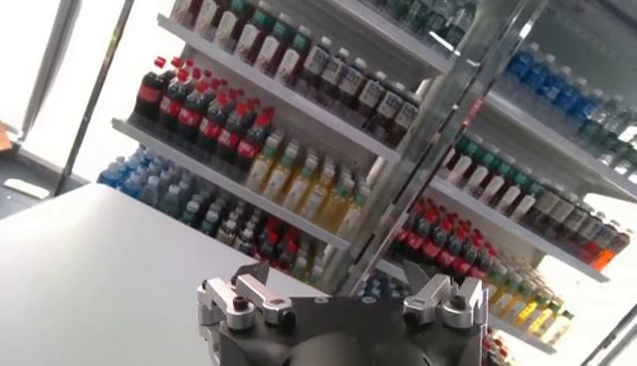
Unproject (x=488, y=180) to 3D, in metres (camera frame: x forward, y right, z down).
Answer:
(1.195, 0.620, -0.029)

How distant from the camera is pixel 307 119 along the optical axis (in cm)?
140.4

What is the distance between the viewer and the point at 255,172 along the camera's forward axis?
111.4 centimetres

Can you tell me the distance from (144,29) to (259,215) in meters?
1.01

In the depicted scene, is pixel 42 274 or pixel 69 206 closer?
pixel 42 274

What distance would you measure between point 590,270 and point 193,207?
1499 mm

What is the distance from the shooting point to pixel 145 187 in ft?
3.64

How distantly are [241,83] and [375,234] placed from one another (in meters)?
0.82

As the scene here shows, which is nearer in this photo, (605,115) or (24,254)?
(24,254)

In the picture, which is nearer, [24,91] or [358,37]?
[358,37]

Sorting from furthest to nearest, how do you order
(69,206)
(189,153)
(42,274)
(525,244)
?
1. (525,244)
2. (189,153)
3. (69,206)
4. (42,274)

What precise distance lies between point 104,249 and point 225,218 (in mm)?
762

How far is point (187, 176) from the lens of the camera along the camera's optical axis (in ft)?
4.09

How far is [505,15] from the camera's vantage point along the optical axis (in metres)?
1.01

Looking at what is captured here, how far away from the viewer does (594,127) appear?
3.856 feet

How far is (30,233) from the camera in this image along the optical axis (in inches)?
16.12

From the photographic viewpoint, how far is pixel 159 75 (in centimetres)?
104.8

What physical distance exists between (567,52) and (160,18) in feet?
5.05

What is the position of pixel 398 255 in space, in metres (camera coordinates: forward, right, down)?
(1.222, 0.297, 0.248)

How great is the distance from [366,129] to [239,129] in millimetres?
432

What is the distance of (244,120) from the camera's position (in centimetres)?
109.2

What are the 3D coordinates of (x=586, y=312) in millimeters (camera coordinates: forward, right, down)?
(1448, 1193, 553)

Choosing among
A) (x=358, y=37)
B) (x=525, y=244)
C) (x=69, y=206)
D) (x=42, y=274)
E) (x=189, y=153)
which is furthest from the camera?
(x=525, y=244)
